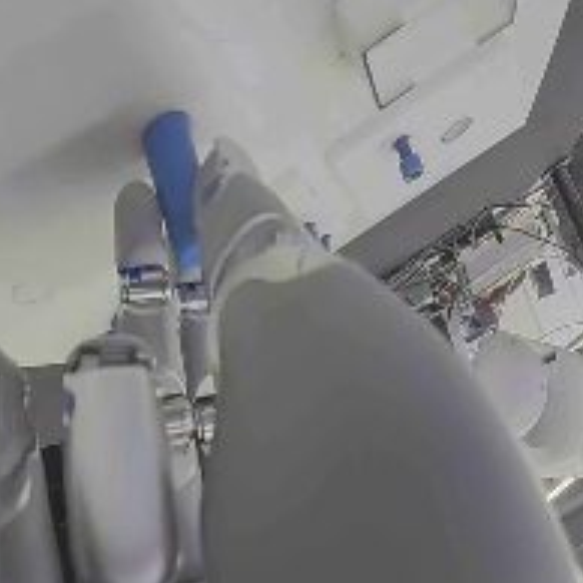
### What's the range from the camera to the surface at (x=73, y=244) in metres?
0.158m

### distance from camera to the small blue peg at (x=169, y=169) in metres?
0.122m

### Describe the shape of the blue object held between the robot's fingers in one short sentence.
It is a long, rounded cylinder-like shape.

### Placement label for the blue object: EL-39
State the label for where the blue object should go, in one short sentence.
The blue object should go to EL-39.

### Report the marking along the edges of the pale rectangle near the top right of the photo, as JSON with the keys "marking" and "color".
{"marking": "partial outline", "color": "dark"}

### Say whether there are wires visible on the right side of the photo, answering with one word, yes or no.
Yes

